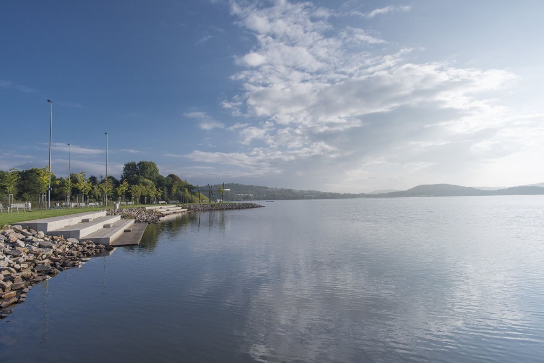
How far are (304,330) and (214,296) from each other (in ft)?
10.8

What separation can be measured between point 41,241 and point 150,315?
956cm

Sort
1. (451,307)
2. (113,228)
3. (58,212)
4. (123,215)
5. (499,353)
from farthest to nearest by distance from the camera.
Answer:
1. (123,215)
2. (58,212)
3. (113,228)
4. (451,307)
5. (499,353)

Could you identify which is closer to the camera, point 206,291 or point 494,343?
point 494,343

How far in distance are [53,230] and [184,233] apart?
10.3m

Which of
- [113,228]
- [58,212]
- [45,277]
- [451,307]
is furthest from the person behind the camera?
[58,212]

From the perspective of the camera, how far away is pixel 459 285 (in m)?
10.7

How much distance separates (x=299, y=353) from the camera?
6121 mm

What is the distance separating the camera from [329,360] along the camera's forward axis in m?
5.87

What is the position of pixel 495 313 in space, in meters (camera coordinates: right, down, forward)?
(5.81, 3.44, 8.23)

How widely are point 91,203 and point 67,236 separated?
117 ft

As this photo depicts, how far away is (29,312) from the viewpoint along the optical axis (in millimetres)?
8031

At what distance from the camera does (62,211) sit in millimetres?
28125

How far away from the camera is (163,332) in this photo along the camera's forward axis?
22.8 ft

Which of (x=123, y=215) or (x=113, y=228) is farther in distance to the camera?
(x=123, y=215)

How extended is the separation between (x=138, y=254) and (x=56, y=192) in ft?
164

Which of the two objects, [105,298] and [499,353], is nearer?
[499,353]

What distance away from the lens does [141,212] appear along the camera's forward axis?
142ft

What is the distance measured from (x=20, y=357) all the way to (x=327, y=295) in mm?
7380

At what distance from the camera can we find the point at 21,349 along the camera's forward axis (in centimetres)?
619

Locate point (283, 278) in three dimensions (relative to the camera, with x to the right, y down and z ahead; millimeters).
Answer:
(429, 3504, 11453)

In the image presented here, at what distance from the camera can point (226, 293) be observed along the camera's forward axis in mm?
9656

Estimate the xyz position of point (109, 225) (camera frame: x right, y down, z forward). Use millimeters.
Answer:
(-12053, 3233, 23500)
